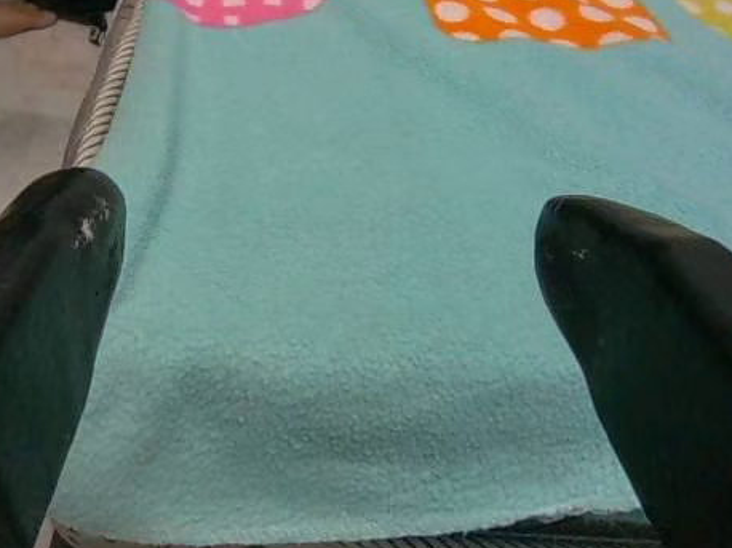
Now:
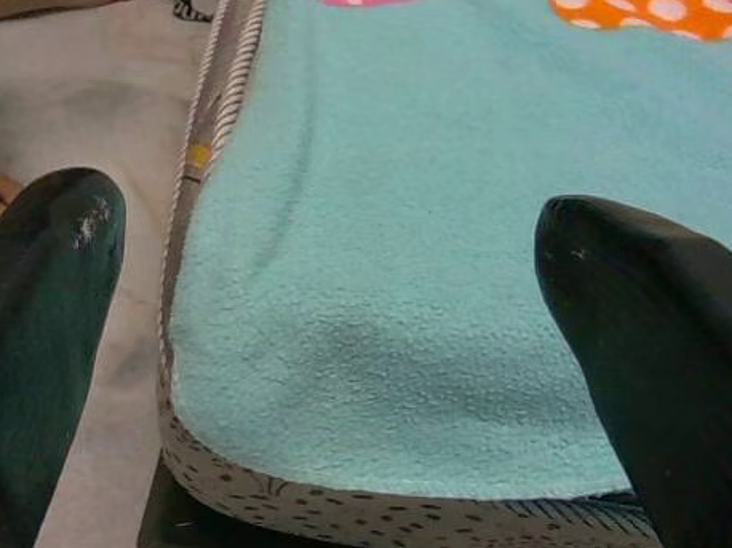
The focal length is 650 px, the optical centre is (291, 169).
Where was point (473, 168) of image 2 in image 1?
[344, 190]
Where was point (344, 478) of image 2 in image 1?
[207, 532]
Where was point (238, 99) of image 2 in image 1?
[104, 130]
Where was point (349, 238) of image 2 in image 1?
[206, 273]
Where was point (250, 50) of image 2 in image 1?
[119, 77]
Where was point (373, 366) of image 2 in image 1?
[229, 412]
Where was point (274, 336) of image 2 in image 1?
[119, 387]
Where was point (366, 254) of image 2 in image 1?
[224, 290]
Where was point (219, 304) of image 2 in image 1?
hidden
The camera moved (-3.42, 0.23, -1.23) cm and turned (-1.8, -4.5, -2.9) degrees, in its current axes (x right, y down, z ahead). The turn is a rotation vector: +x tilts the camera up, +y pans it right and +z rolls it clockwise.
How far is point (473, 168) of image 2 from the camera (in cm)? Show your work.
Match in image 1: (344, 190)
Lens distortion: small
Without the rotation = (344, 190) rotated by (1.8, 4.5, 2.9) degrees = (395, 174)
Shift in x = 395 - 473 = -78 px
Pixels from centre = 395 - 291 = 104 px
Depth = (focal length · move right - pixels from centre · move ahead) / shift = (650 · (-3.42) - 104 · (-1.23)) / (-78) = (-2223 - (-127.92)) / (-78) = -2095.08 / (-78) = 26.9 cm
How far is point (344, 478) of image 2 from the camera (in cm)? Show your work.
Match in image 1: (207, 532)
Lens distortion: small
Without the rotation = (207, 532) rotated by (1.8, 4.5, 2.9) degrees = (242, 500)
Shift in x = 242 - 344 = -102 px
Pixels from centre = 242 - 291 = -49 px
Depth = (focal length · move right - pixels from centre · move ahead) / shift = (650 · (-3.42) - (-49) · (-1.23)) / (-102) = (-2223 - 60.27) / (-102) = -2283.27 / (-102) = 22.4 cm
